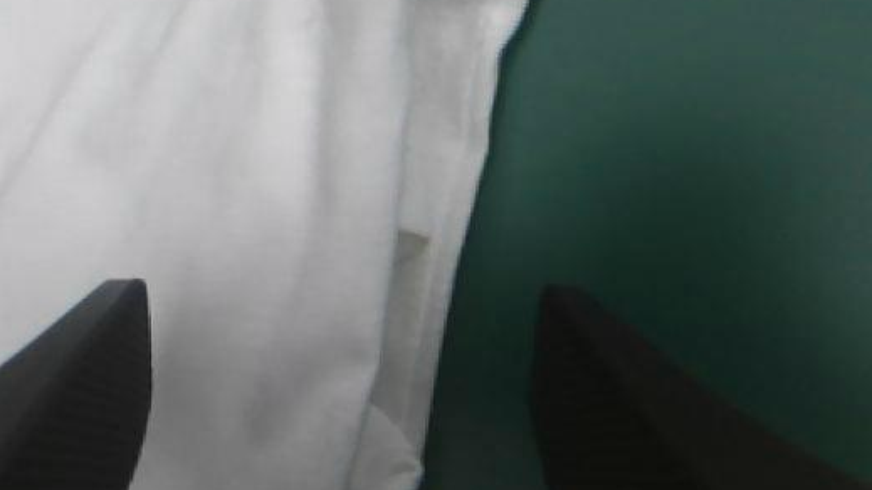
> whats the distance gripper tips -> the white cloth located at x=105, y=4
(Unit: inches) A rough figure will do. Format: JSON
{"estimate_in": 4}
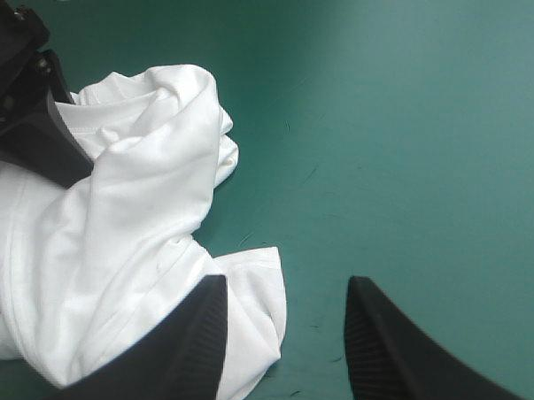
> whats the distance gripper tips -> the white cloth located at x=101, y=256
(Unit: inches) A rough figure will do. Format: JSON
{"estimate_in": 7}
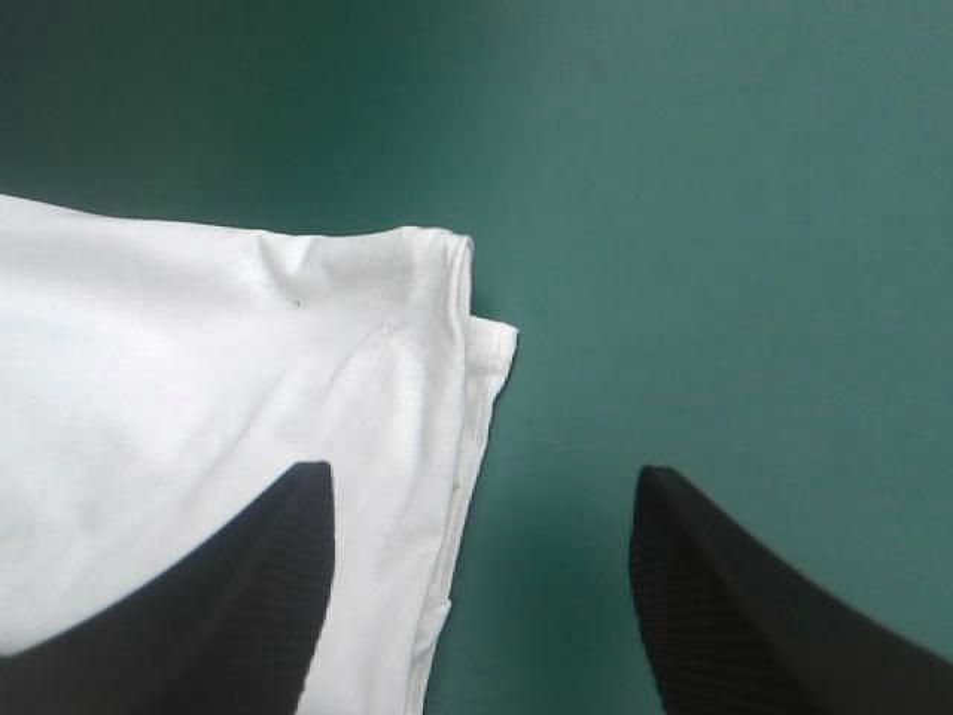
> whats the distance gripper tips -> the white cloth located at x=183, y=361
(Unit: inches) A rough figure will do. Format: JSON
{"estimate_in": 9}
